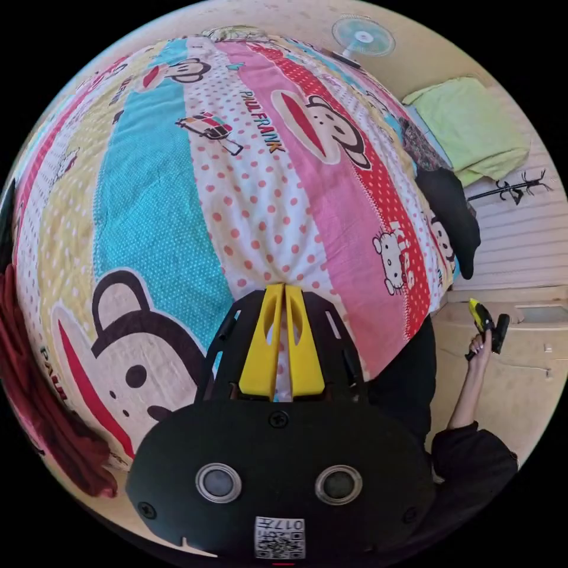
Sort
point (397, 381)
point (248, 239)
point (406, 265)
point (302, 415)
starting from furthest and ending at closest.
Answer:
point (397, 381), point (406, 265), point (248, 239), point (302, 415)

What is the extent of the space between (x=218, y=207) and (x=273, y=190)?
6.0 centimetres

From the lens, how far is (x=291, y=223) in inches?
6.30

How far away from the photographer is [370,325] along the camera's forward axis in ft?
0.600

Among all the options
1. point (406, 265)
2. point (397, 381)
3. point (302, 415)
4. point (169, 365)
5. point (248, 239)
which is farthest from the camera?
point (397, 381)

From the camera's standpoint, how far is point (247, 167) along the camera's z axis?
0.495ft

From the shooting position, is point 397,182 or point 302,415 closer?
point 302,415

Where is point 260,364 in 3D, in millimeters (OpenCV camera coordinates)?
(-12, 34, 70)

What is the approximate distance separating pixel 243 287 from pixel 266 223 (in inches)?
2.60

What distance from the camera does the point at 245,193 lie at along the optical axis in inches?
5.82

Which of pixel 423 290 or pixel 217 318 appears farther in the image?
pixel 423 290

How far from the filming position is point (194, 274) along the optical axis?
0.121 metres

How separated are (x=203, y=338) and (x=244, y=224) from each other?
0.344 feet

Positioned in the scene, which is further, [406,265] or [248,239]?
[406,265]

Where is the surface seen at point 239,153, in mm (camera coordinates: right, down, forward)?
(-55, -156, 149)

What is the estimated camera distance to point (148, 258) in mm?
107

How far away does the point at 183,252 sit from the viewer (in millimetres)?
118

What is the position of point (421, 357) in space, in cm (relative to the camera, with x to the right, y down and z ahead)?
(30.8, 15.5, 28.9)

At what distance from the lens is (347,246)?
17.8 centimetres

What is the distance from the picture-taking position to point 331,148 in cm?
19.1

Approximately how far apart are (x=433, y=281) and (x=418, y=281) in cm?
7.4

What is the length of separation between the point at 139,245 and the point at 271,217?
0.406ft
